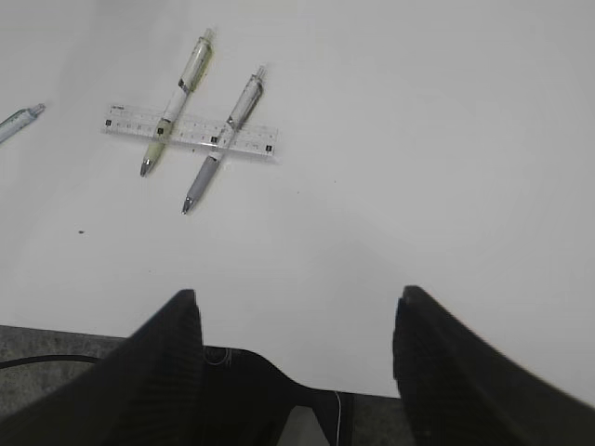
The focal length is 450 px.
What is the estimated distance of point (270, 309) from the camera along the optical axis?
385 millimetres

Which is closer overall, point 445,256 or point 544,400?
point 544,400

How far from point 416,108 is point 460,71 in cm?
4.9

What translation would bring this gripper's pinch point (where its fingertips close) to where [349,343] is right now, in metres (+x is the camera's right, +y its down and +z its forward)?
(0.042, 0.087, 0.253)

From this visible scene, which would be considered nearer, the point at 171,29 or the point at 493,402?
the point at 493,402

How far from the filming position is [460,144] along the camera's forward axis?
1.267 feet

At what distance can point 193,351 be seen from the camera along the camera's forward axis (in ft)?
0.355

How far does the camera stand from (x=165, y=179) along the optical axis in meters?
0.413

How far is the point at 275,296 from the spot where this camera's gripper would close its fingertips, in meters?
0.271

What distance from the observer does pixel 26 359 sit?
425 millimetres

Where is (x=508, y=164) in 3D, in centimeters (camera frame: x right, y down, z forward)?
(17.2, -3.3, 37.9)

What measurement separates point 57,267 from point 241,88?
0.231 metres

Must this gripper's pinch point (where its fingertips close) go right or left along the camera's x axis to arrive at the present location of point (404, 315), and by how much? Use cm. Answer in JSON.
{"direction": "right", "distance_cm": 2.6}

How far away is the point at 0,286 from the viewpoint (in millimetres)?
417

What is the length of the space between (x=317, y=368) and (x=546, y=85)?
11.87 inches

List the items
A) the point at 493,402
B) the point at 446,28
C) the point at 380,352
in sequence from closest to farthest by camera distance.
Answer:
the point at 493,402, the point at 380,352, the point at 446,28

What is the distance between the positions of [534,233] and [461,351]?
0.324 metres

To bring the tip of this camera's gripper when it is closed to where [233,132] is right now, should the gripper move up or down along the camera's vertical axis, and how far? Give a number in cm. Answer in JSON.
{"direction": "up", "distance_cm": 9.0}

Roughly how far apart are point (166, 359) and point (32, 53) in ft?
1.524

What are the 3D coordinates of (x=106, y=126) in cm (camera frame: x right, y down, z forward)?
(-17.5, -7.1, 41.7)

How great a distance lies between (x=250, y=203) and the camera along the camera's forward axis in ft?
1.315

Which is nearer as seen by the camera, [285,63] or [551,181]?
[551,181]

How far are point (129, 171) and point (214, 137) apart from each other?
0.086 metres

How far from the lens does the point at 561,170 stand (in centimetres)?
37.2

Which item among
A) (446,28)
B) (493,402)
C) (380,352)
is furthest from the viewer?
(446,28)

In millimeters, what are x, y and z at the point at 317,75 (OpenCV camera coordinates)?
(16, -117, 411)

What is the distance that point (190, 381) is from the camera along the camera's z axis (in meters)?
0.106
